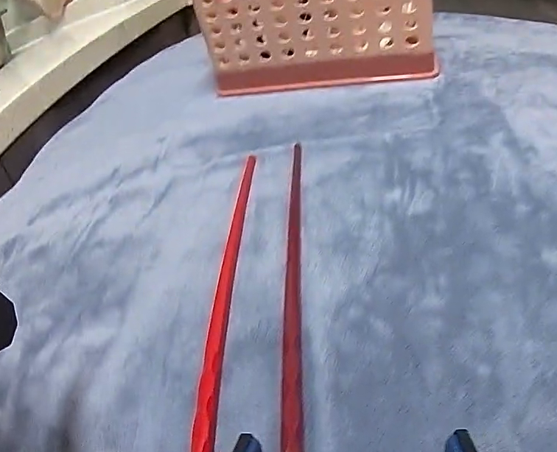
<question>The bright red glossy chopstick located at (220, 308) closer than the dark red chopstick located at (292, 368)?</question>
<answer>Nope.</answer>
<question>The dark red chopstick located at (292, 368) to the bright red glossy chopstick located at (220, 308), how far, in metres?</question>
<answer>0.044 m.</answer>
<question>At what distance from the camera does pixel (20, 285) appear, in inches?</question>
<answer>9.6 in.</answer>
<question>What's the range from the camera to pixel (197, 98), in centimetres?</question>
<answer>39.8 cm.</answer>
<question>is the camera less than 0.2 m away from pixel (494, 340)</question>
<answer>Yep.</answer>
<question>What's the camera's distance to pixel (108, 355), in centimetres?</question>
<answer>18.8 cm.</answer>
